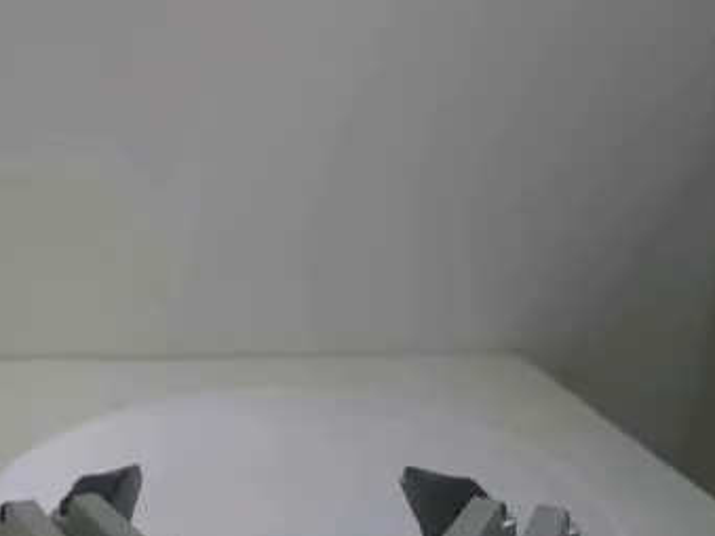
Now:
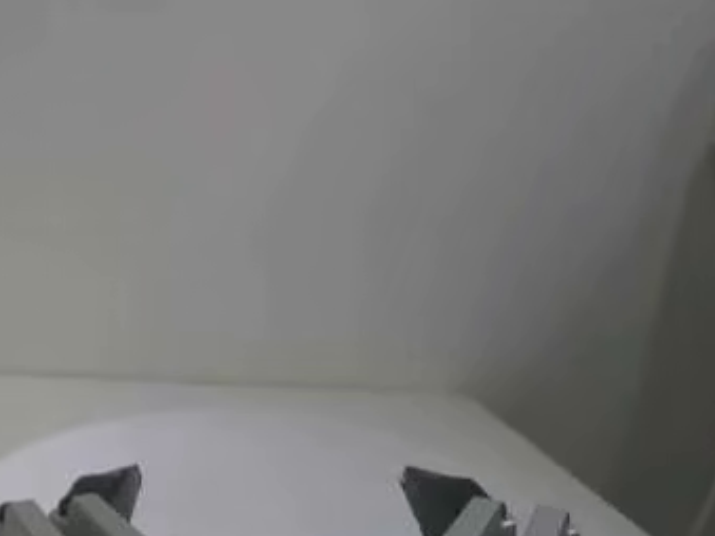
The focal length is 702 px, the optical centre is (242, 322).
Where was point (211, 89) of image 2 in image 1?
[228, 49]
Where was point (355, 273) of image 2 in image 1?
[392, 233]
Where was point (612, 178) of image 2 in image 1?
[672, 112]
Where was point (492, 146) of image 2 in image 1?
[535, 87]
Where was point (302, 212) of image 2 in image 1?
[332, 172]
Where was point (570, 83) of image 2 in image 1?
[621, 9]
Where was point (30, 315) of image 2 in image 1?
[58, 298]
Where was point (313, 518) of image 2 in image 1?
[351, 501]
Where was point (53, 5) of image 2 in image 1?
out of view
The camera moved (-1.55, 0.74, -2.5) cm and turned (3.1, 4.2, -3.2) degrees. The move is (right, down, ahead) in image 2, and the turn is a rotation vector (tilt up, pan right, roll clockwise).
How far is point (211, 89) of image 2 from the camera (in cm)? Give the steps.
In image 1: (228, 49)
Lens distortion: small
Corrected for the turn = (228, 49) rotated by (-3.1, -4.2, 3.2) degrees = (191, 89)
Parallax in x = 191 - 211 = -20 px
Pixels from centre = 191 - 242 = -51 px
Depth = (focal length × move right - pixels from centre × move ahead) / parallax = (702 × (-1.55) - (-51) × (-2.5)) / (-20) = (-1088.1 - 127.5) / (-20) = -1215.6 / (-20) = 60.8 cm
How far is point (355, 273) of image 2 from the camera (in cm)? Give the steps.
In image 1: (392, 233)
Lens distortion: small
Corrected for the turn = (392, 233) rotated by (-3.1, -4.2, 3.2) degrees = (342, 279)
Parallax in x = 342 - 355 = -13 px
Pixels from centre = 342 - 242 = 100 px
Depth = (focal length × move right - pixels from centre × move ahead) / parallax = (702 × (-1.55) - 100 × (-2.5)) / (-13) = (-1088.1 - (-250)) / (-13) = -838.1 / (-13) = 64.5 cm
